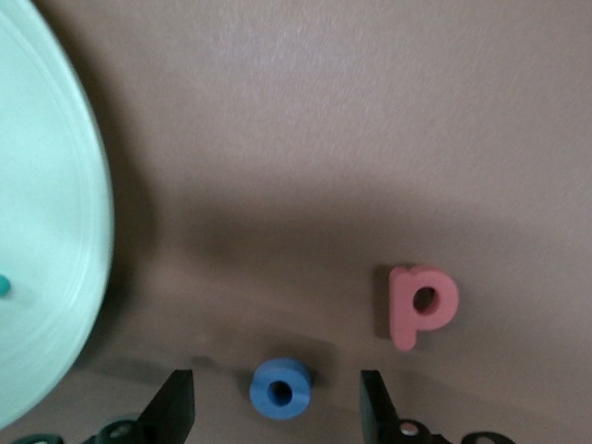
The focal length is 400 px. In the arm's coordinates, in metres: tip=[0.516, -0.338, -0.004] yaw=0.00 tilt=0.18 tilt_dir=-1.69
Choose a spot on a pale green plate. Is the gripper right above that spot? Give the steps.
Pale green plate: pixel (41, 209)
Spot straight below the gripper: (276, 387)
Error right in the picture ≈ -0.084 m
Error up in the picture ≈ 0.076 m
Picture right, in the arm's axes = (cos(yaw), sin(yaw)) = (cos(0.00), sin(0.00)) = (1.000, 0.000)
Picture up, in the arm's axes = (-sin(yaw), cos(yaw)) = (0.000, 1.000)
Move = error right × picture right + error up × picture up = -0.084 × (1.000, 0.000) + 0.076 × (0.000, 1.000) = (-0.084, 0.076) m
Goal = tip + move = (0.516, -0.338) + (-0.084, 0.076) = (0.432, -0.262) m
Length of the move = √((-0.084)² + 0.076²) = 0.113 m
Lined up (within 0.02 m)? 0.113 ≥ 0.02, so no
